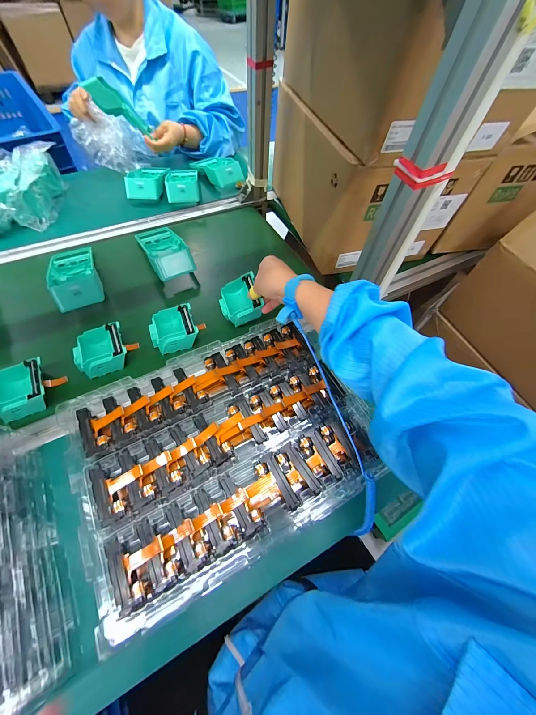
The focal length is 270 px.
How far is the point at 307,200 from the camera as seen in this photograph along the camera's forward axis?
0.637 m

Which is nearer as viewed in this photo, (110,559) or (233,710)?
(233,710)

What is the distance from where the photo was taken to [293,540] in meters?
0.406

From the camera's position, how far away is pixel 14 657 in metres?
0.229

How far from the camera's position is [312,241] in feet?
2.168

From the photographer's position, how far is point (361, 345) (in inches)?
11.31

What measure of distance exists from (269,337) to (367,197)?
33.7 cm

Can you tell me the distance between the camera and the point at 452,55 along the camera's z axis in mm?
265

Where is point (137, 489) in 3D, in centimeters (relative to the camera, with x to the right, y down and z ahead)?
(-15.3, 15.5, 31.8)

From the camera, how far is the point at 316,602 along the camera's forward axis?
27.8 centimetres

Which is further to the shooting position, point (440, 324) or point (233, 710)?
point (440, 324)

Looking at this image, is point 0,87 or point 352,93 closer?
point 352,93

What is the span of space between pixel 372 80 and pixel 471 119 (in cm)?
18.3

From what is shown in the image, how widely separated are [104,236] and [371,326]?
65.9 centimetres

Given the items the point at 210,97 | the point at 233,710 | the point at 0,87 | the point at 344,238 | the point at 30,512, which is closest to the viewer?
the point at 233,710

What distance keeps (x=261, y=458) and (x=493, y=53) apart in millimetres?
474

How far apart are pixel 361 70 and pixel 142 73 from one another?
78.4cm

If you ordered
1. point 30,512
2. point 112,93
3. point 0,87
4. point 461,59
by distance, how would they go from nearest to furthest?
point 461,59 < point 30,512 < point 112,93 < point 0,87

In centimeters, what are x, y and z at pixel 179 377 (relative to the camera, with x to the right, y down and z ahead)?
(-13.0, 3.0, 39.4)

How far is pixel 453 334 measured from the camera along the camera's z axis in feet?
2.646

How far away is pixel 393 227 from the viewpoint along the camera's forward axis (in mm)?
400

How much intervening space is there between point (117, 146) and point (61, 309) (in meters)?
0.593

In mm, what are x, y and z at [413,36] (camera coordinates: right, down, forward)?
(175, -386, 325)
